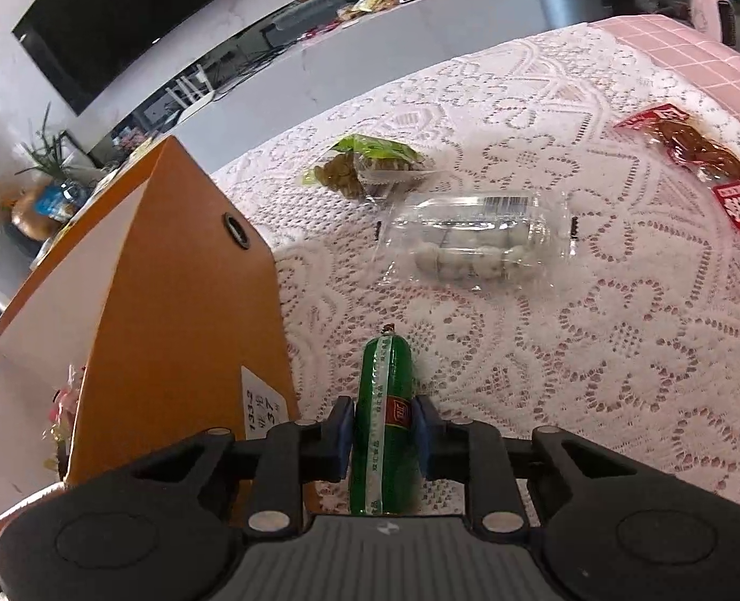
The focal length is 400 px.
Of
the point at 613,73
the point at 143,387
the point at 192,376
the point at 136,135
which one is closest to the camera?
the point at 143,387

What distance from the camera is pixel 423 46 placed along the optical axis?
1.320 m

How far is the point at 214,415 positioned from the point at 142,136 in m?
2.155

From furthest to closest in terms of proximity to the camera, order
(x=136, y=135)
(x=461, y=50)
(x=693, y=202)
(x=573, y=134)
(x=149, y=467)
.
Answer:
(x=136, y=135), (x=461, y=50), (x=573, y=134), (x=693, y=202), (x=149, y=467)

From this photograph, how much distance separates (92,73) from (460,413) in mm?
2108

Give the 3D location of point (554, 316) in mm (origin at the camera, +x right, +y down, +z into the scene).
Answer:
(82, 7, 164)

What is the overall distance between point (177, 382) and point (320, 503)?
0.087m

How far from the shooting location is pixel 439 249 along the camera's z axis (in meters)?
0.205

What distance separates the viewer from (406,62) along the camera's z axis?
4.491 feet

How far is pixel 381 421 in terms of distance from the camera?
133 millimetres

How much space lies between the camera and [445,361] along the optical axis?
0.577 ft

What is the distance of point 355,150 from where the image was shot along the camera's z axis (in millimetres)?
237

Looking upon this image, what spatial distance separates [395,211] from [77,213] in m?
2.238

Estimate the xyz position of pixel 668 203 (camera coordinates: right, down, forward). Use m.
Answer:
(0.159, -0.054, 0.166)

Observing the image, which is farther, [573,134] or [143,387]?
[573,134]

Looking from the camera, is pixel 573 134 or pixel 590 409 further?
pixel 573 134

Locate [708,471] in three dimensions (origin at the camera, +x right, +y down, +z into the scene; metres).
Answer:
(0.124, 0.062, 0.096)

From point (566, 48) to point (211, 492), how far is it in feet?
1.464

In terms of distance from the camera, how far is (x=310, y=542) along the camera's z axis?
56 millimetres

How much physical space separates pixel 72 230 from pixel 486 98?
343 millimetres

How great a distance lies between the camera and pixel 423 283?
0.208 meters

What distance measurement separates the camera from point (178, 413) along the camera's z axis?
0.112m

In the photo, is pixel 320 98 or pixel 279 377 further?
pixel 320 98
